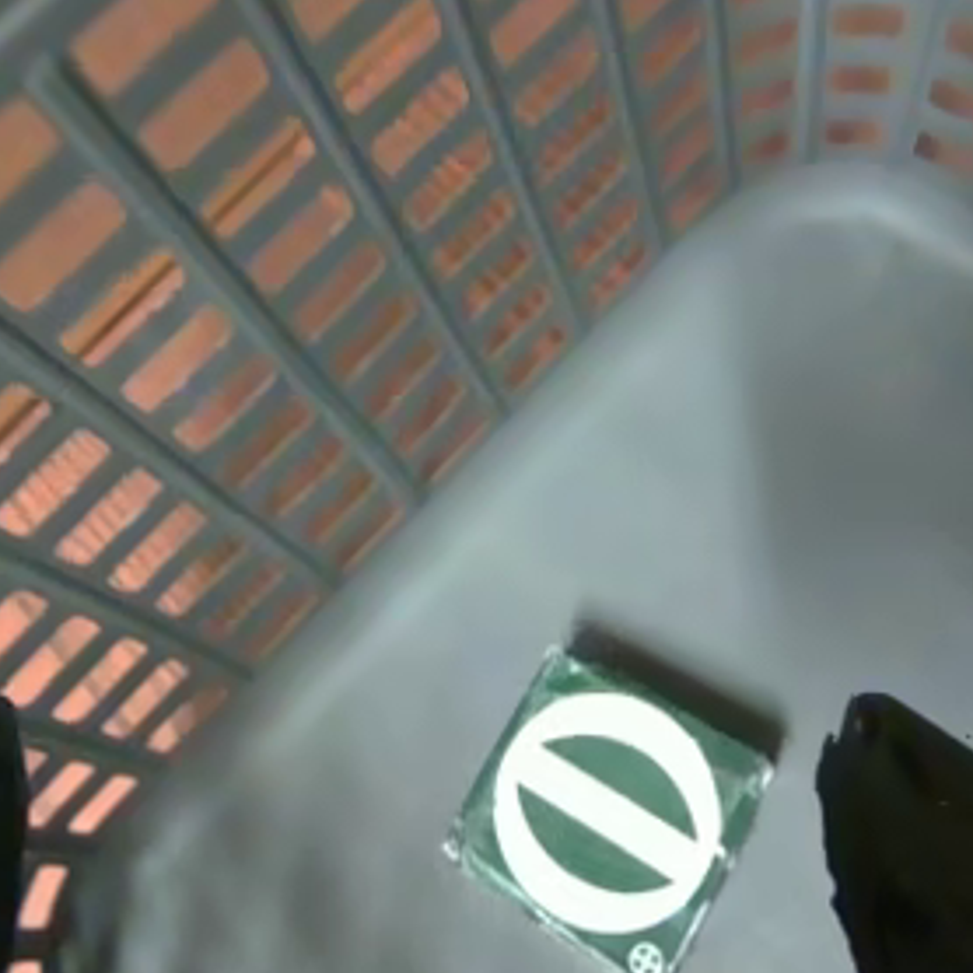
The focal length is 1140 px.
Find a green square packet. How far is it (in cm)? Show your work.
Pixel: (610, 806)
Opposite edges: (488, 757), (720, 879)
Size in pixels = sqrt((720 - 488)**2 + (879 - 757)**2) = 262 px
Physical size ~ 6.3 cm
Depth = focal length * physical size / size in pixels = 1140 * 6.3 / 262 = 27.4 cm
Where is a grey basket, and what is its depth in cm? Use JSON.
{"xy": [334, 257], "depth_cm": 25.1}
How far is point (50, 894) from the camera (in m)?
0.315
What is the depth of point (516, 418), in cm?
34.9
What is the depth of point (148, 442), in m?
0.245
